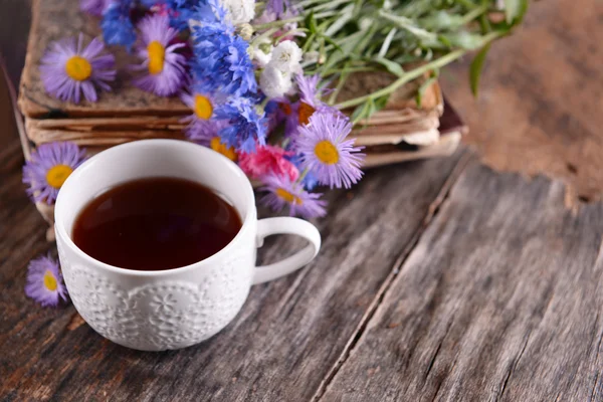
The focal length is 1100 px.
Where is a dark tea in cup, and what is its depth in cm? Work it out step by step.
Pixel: (155, 225)
Edge pixels: (74, 229), (239, 219)
Size in pixels = sqrt((239 - 74)**2 + (229 - 219)**2) = 165 px
True size ~ 7.9 cm
Depth = focal length * true size / size in pixels = 1100 * 7.9 / 165 = 52.7 cm
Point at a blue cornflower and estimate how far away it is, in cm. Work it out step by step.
Pixel: (222, 59)
Edge pixels: (200, 26), (246, 94)
Size in pixels = sqrt((246 - 200)**2 + (94 - 26)**2) = 82 px
True size ~ 3.8 cm
Depth = focal length * true size / size in pixels = 1100 * 3.8 / 82 = 51.0 cm
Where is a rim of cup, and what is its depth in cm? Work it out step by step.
Pixel: (137, 145)
Edge pixels: (54, 211), (253, 197)
Size in pixels = sqrt((253 - 54)**2 + (211 - 197)**2) = 199 px
True size ~ 9.4 cm
Depth = focal length * true size / size in pixels = 1100 * 9.4 / 199 = 52.0 cm
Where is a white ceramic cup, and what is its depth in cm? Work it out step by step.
Pixel: (176, 288)
Edge pixels: (59, 256), (319, 244)
Size in pixels = sqrt((319 - 59)**2 + (256 - 244)**2) = 260 px
True size ~ 11.9 cm
Depth = focal length * true size / size in pixels = 1100 * 11.9 / 260 = 50.3 cm
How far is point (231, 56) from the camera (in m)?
0.50
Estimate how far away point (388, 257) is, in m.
0.58
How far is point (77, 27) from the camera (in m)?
0.61
